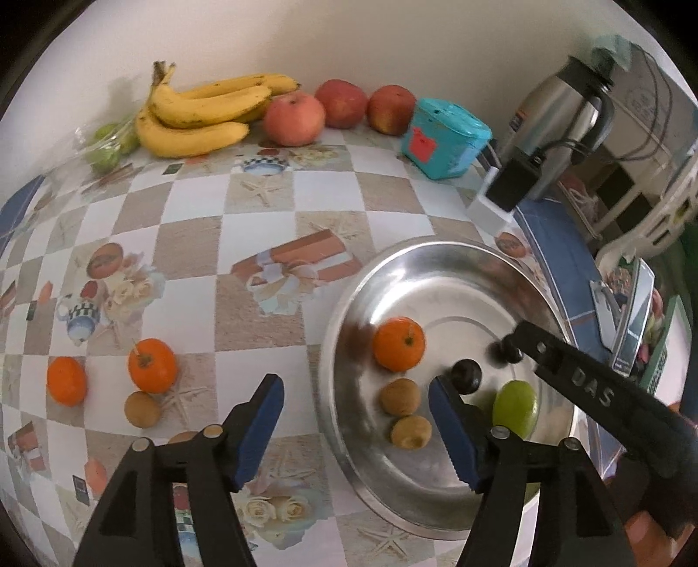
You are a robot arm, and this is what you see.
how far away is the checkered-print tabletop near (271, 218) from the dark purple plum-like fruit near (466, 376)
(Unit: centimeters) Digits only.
20.2
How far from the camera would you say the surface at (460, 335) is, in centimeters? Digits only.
21.0
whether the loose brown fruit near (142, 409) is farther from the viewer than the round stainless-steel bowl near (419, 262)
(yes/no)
no
